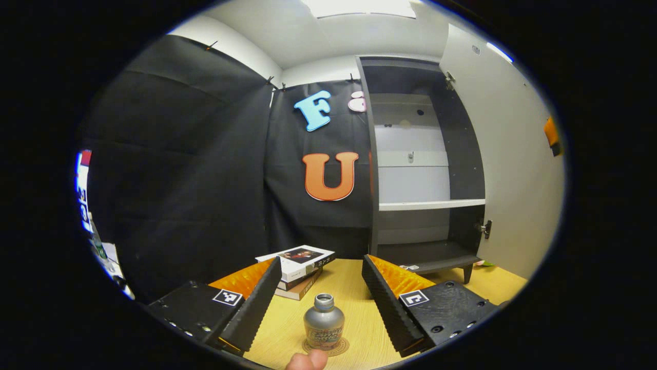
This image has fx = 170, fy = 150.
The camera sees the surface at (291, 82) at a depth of 120.5 cm.
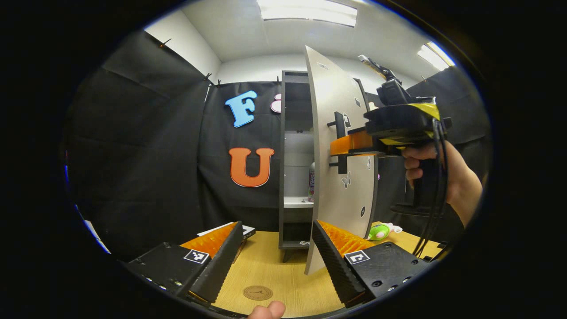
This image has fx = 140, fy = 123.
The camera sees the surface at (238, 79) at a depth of 117.3 cm.
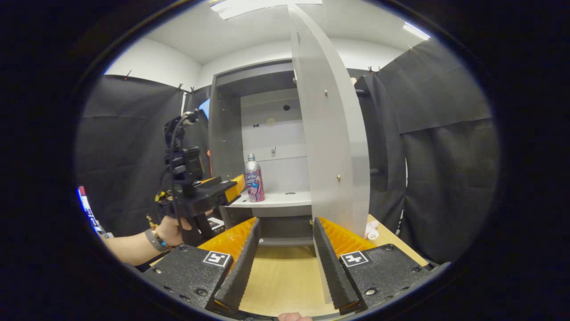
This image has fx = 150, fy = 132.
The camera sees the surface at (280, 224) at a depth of 67.7 cm.
